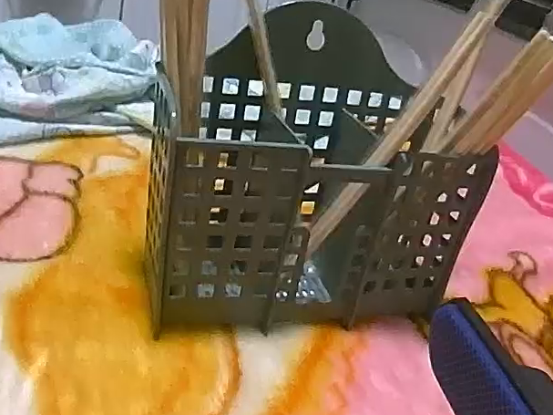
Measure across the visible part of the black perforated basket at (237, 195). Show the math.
Physical span: about 17.5 cm
Edges: (314, 2), (324, 320)
Span in pixels = sqrt((324 - 314)^2 + (320 - 2)^2) = 318 px
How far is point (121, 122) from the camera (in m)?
0.500
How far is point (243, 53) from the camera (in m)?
0.299
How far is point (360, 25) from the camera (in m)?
0.305
